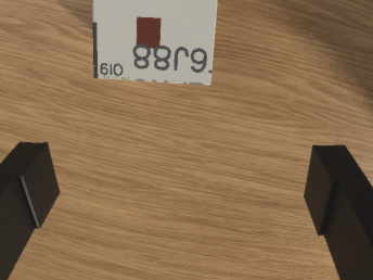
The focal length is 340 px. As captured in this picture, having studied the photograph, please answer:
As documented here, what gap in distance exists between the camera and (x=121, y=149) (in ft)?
0.915

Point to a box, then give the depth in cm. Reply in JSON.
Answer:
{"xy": [154, 31], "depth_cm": 17.0}

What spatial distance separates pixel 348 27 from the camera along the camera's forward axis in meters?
0.222

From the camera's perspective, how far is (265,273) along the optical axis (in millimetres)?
344

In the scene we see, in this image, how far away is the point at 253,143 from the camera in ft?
0.886
